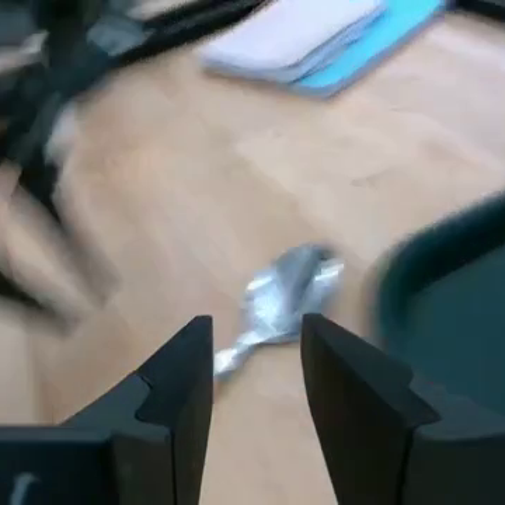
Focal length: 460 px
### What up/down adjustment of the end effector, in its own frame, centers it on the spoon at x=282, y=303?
6.4 cm down

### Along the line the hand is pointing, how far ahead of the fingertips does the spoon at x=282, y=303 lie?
14.0 cm

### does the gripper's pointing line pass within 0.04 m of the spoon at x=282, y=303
no

